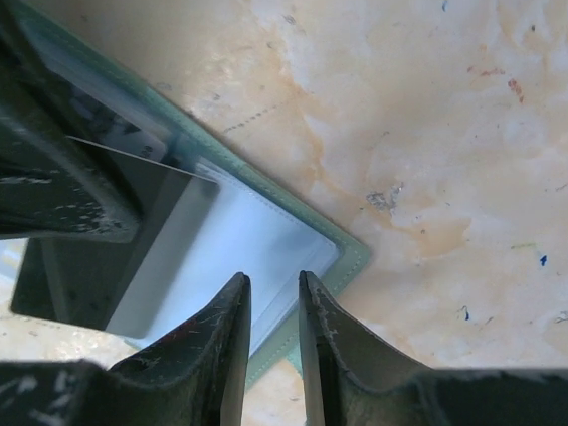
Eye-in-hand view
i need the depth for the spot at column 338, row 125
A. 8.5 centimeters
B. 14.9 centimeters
B
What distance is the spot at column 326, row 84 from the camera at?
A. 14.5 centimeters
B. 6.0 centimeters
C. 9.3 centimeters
A
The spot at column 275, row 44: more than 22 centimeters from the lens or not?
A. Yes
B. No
B
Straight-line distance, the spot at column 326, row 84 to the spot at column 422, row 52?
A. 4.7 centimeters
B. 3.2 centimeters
B
